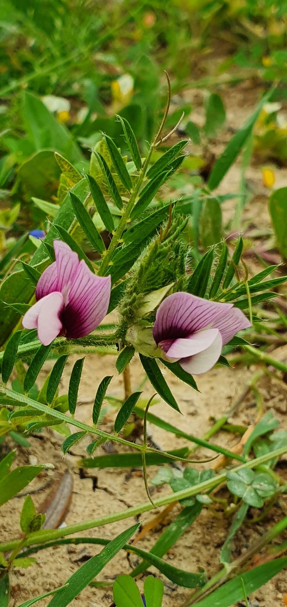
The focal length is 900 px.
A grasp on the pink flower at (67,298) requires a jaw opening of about 19 mm.
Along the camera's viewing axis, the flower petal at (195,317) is 187 mm out.
